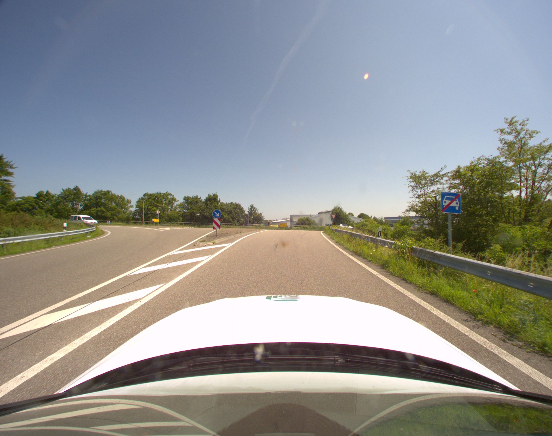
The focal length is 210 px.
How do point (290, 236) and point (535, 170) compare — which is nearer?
point (535, 170)

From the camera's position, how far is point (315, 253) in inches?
354

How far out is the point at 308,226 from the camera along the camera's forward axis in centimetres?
5524

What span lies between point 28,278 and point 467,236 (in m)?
16.3

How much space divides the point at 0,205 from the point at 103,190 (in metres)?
26.4

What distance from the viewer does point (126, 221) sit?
176 feet

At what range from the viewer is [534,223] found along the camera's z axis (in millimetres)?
8116

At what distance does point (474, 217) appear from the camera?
1004 centimetres

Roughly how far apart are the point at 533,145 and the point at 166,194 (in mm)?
61201

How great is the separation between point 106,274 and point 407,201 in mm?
17112

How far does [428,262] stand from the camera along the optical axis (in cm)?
568

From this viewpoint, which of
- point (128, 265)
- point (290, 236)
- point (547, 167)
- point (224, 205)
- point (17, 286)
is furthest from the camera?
point (224, 205)

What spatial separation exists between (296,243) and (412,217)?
28.6ft

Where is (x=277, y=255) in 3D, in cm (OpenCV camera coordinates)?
(-9, 155, 837)

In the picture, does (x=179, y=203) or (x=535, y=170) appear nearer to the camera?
(x=535, y=170)

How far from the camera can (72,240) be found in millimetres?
13619

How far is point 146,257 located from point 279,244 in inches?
248

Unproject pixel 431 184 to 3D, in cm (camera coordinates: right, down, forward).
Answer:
(1010, -215, 1374)

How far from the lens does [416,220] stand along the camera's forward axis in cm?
1404

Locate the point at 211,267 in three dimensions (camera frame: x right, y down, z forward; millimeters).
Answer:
(-2094, 1534, 6347)

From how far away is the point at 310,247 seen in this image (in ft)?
35.5

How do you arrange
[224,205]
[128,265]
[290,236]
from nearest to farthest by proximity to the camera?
[128,265], [290,236], [224,205]

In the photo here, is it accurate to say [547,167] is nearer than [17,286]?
No
